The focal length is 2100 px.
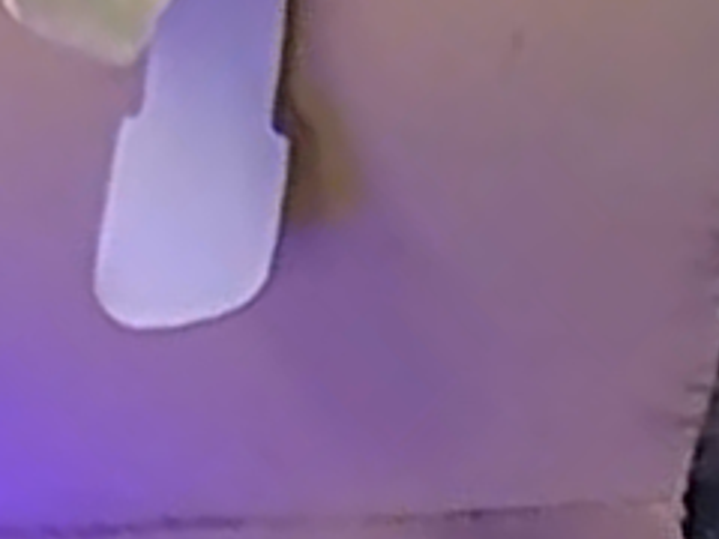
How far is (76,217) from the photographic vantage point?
12.75 inches

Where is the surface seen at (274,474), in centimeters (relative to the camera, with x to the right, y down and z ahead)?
(-1.5, 3.6, 37.2)

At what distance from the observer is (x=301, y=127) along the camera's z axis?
31.3cm

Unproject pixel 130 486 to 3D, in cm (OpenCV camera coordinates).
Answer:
(-4.0, 3.8, 37.7)

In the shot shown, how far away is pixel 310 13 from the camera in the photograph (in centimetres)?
30.8

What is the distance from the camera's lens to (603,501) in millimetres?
384

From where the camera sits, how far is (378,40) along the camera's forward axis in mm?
311

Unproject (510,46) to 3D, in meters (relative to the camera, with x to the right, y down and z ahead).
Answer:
(0.023, -0.033, 0.313)

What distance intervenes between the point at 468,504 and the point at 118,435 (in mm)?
66

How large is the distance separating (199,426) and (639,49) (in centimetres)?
10.2

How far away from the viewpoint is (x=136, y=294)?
29.8cm

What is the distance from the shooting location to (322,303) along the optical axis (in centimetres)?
33.1

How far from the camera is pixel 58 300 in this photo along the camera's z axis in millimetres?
335

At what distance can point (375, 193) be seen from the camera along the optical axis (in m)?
0.32
